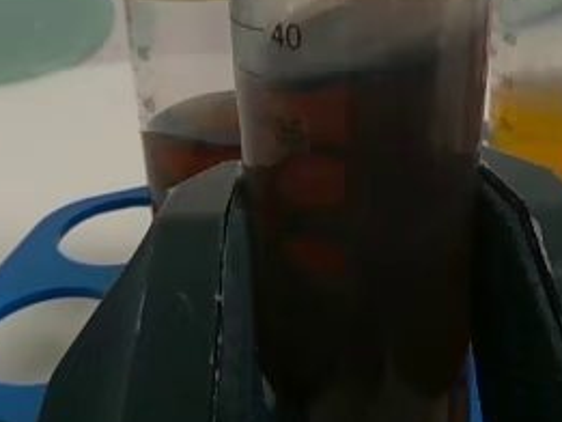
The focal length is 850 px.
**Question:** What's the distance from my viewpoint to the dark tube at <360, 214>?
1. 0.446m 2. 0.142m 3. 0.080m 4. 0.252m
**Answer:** 3.

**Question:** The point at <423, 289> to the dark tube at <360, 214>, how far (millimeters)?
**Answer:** 10mm

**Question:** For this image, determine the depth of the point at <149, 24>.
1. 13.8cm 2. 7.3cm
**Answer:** 1.

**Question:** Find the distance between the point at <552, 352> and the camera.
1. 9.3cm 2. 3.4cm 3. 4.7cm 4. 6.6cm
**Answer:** 4.

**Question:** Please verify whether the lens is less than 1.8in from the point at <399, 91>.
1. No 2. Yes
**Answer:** 1.

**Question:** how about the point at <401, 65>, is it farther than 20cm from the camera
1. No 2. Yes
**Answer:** 1.

